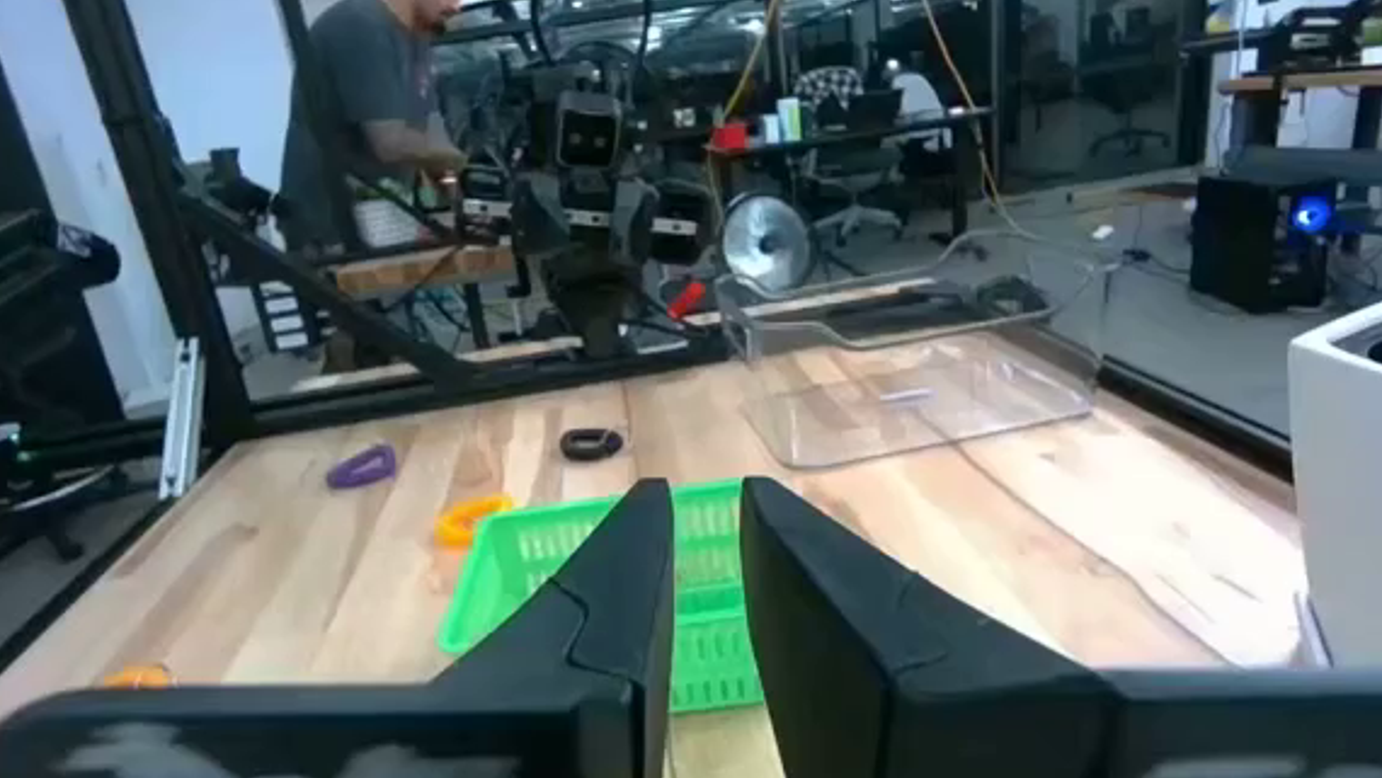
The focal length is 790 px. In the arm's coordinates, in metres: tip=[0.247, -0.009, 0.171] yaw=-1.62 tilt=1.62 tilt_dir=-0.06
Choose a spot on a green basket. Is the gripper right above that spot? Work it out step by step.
Green basket: at (532, 536)
Going straight down, the gripper lands: below the picture
Gap right in the picture ~ -0.093 m
Gap up in the picture ~ 0.267 m
Picture right, in the arm's axes = (cos(yaw), sin(yaw)) = (cos(-1.62), sin(-1.62)) = (-0.049, -0.999)
Picture up, in the arm's axes = (-sin(yaw), cos(yaw)) = (0.999, -0.049)
Move = gap right * picture right + gap up * picture up = -0.093 * (-0.049, -0.999) + 0.267 * (0.999, -0.049) = (0.271, 0.080) m
Target = tip + move = (0.247, -0.009) + (0.271, 0.080) = (0.518, 0.071) m
Distance to move = sqrt(0.271**2 + 0.080**2) = 0.283 m
Lined up (within 0.02 m)? 0.283 >= 0.02, so no
